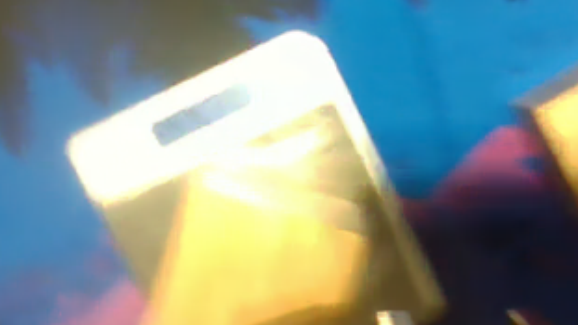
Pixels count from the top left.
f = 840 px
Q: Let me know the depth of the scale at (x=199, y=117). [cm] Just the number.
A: 32.7
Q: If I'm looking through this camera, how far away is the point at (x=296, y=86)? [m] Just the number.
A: 0.323
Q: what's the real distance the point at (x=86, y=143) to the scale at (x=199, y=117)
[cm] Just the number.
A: 4.6
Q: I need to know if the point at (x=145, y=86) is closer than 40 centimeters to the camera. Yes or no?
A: Yes.
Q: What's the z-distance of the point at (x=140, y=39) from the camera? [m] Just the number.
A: 0.333
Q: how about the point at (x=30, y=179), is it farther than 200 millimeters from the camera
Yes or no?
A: Yes.
